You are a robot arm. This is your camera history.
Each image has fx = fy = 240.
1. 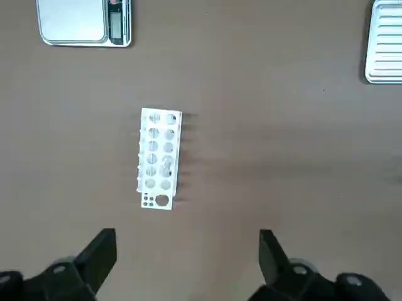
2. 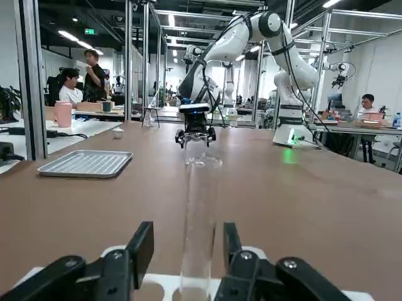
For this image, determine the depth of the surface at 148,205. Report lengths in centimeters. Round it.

48 centimetres

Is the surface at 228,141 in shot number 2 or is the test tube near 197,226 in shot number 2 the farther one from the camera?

the surface at 228,141 in shot number 2

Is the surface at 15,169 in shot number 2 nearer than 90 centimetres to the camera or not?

yes

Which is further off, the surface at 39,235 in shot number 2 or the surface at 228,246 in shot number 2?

the surface at 39,235 in shot number 2

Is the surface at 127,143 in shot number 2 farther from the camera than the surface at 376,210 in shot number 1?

yes

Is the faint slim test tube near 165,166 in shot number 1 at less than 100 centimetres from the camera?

yes

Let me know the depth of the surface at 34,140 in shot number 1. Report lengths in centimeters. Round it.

62 centimetres

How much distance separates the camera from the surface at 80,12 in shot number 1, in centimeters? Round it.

54 centimetres

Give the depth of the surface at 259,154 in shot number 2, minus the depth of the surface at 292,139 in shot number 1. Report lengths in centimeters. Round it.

40 centimetres

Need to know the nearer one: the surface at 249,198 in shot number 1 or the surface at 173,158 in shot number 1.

the surface at 173,158 in shot number 1

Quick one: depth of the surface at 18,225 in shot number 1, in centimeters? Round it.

65 centimetres

